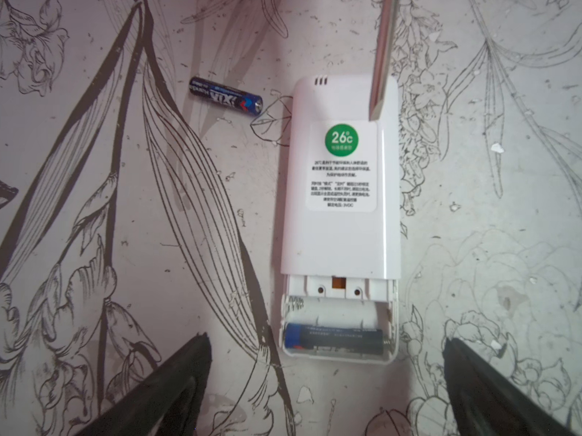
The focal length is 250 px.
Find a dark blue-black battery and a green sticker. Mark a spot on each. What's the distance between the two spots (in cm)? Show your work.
Dark blue-black battery: at (221, 94), depth ≈ 13.5 cm
Green sticker: at (342, 137), depth ≈ 11.6 cm
Difference in the image plane ≈ 7.1 cm
Depth difference = 13.5 − 11.6 = 1.9 cm
Straight-line distance = √(difference in the image plane² + depth difference²) = √(7.1² + 1.9²) = 7.3 cm
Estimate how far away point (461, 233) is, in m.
0.120
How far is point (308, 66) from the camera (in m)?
0.145
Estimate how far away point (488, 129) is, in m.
0.128
